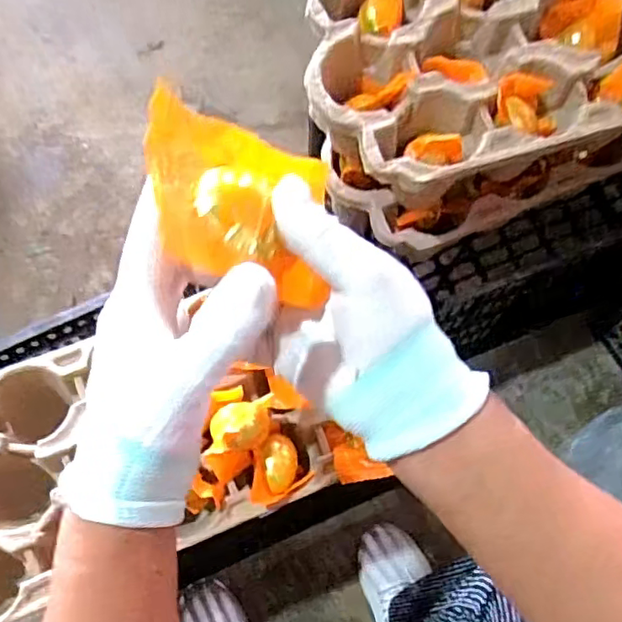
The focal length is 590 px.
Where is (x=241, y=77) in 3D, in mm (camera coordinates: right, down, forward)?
(-122, -361, 1127)

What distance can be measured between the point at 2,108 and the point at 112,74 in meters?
0.191

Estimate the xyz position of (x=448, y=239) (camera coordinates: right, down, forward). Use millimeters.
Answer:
(128, -54, 606)

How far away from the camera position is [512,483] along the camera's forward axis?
275 millimetres

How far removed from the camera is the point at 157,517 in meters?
0.257

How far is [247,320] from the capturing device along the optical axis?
248 mm

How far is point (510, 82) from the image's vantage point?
58.4 cm

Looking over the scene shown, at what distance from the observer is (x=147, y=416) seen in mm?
245

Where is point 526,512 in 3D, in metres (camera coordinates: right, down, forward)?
(0.103, 0.099, 0.273)

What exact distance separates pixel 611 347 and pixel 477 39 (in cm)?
52.3

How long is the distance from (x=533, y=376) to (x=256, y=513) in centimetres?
57.8

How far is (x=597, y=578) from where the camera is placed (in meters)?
0.267

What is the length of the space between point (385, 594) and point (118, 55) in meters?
0.969

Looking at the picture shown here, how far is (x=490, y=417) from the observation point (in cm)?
28.4

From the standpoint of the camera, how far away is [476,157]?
1.760 feet

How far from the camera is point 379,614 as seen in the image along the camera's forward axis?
0.681m
